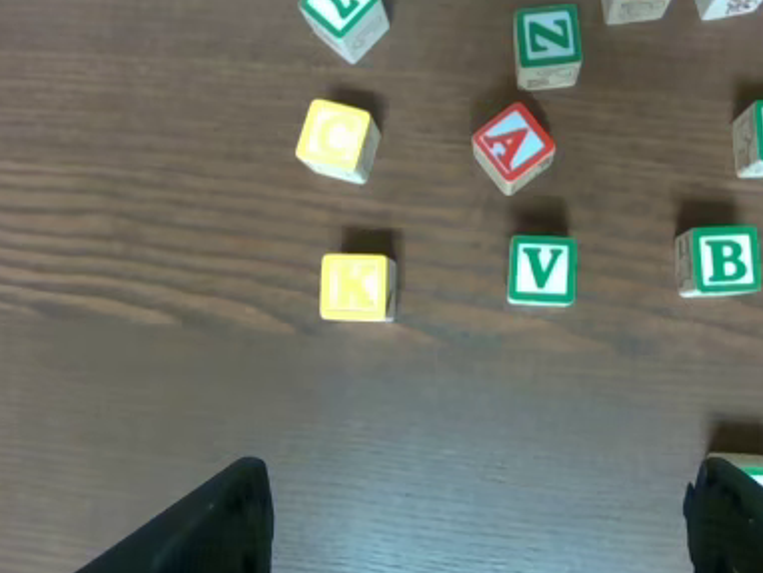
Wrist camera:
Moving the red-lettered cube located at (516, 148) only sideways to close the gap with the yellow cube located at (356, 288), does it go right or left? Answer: left
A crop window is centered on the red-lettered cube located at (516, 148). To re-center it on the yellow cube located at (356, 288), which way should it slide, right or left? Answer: left
